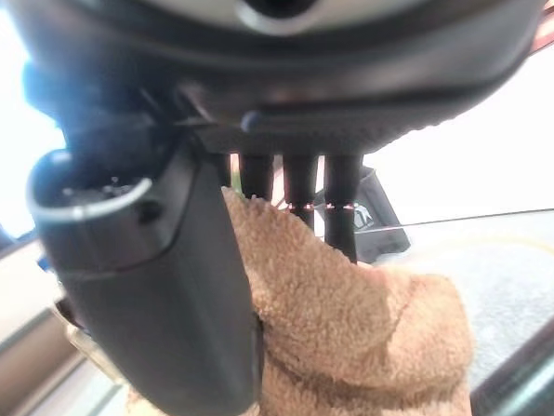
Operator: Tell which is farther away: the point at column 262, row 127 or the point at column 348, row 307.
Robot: point at column 348, row 307
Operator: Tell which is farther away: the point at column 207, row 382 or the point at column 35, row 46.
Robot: point at column 207, row 382
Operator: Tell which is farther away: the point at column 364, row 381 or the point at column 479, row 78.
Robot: point at column 364, row 381
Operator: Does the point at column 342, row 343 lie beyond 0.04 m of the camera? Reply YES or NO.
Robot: YES
